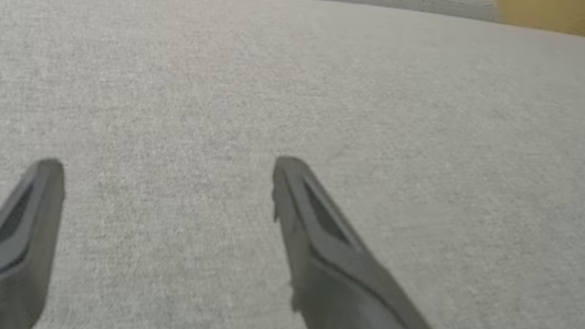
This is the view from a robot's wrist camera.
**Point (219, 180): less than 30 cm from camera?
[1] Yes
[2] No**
[1]

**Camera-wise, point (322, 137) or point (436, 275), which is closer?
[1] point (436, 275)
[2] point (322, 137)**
[1]

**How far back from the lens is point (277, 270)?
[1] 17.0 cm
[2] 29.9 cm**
[1]

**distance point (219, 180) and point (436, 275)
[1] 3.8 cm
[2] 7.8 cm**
[2]

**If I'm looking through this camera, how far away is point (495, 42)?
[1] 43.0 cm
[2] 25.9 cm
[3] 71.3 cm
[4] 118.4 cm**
[1]

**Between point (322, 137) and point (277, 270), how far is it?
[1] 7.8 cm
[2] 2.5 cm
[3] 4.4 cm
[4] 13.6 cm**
[1]

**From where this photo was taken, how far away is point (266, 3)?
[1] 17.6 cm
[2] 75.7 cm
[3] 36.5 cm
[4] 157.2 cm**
[3]

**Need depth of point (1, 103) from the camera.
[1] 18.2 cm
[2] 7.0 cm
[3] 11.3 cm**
[1]

